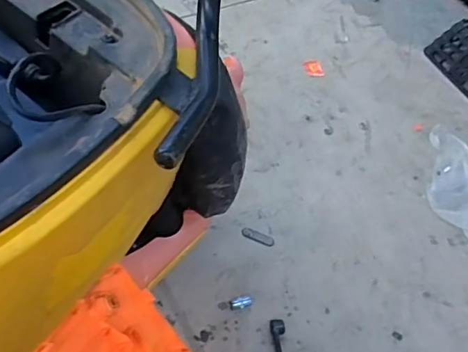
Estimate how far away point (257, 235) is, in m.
1.06
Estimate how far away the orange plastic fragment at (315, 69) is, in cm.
141.6
